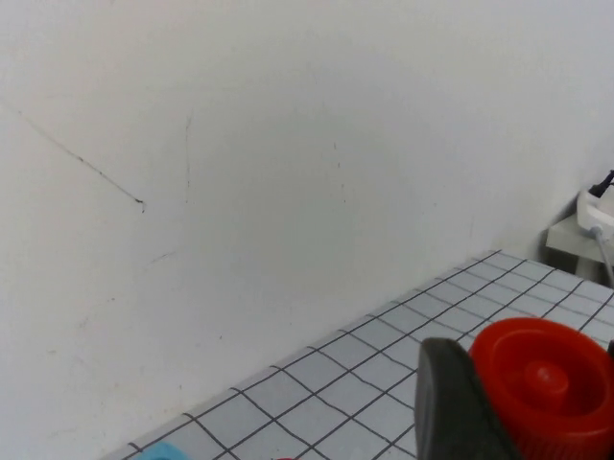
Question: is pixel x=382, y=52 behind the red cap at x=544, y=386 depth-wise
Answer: yes

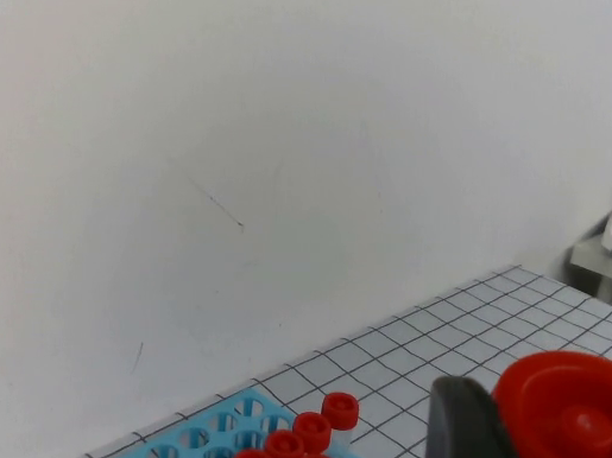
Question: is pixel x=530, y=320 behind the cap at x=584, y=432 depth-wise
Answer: yes

